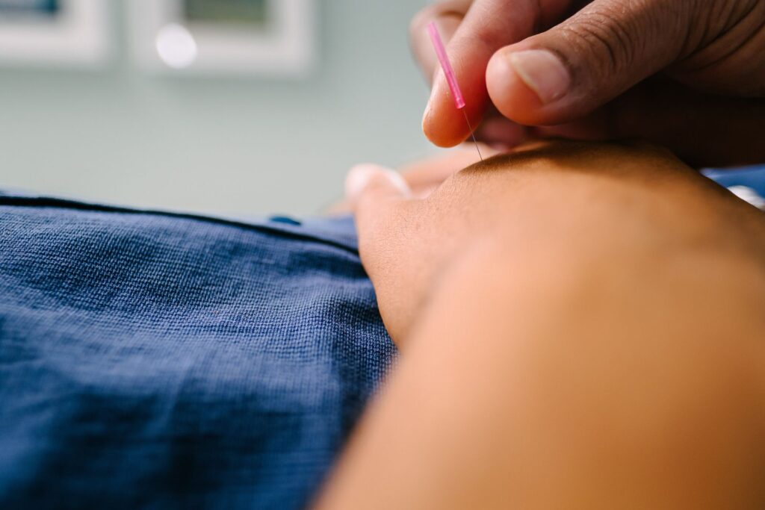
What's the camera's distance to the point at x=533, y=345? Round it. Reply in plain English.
Close to 7 cm.
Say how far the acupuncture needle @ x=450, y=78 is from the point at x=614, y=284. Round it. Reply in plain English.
Straight line: 5 cm.
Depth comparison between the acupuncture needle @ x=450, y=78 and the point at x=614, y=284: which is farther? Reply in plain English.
My answer is the acupuncture needle @ x=450, y=78.
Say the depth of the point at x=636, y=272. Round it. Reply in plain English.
Approximately 7 cm.
